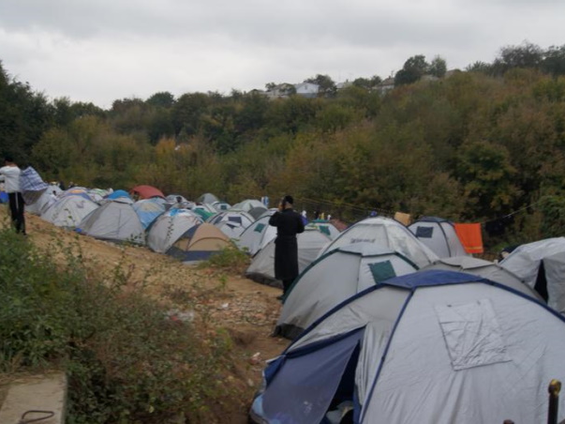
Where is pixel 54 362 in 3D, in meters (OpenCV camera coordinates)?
(-1.71, 1.13, 4.42)

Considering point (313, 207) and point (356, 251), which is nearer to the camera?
point (356, 251)

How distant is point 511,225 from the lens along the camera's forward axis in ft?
69.9

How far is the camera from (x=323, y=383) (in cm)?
561

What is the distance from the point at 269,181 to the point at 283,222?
20.9 metres

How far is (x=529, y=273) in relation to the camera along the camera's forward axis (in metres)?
9.72

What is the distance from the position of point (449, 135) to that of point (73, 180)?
2210 centimetres

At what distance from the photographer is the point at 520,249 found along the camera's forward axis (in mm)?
10121

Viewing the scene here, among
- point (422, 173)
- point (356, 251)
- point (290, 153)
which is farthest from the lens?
point (290, 153)

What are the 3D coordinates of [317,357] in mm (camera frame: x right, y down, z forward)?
(349, 1466, 5910)

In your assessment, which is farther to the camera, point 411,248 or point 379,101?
point 379,101

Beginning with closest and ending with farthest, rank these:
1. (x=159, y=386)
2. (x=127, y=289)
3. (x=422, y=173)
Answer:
(x=159, y=386)
(x=127, y=289)
(x=422, y=173)

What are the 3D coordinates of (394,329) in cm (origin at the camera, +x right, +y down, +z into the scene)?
(100, 106, 528)

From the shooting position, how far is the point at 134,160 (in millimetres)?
41773

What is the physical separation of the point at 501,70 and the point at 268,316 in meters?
39.5

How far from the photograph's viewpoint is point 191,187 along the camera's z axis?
33902 millimetres

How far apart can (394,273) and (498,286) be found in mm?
2965

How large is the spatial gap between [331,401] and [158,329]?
175 cm

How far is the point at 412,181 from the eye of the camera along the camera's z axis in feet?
73.2

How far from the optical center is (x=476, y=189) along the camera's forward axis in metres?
22.6

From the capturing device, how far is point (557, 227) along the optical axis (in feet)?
54.2

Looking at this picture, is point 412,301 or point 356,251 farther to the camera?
point 356,251

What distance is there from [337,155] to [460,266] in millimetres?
15887
